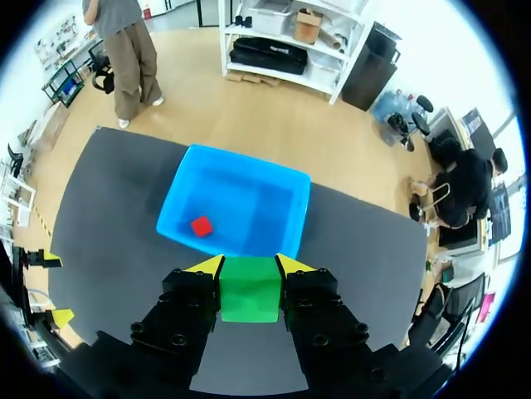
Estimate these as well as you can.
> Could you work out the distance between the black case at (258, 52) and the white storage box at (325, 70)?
0.612 meters
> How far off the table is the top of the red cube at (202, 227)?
0.034 meters
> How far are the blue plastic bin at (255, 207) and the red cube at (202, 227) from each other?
0.109 meters
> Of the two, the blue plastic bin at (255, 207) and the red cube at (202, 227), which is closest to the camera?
the red cube
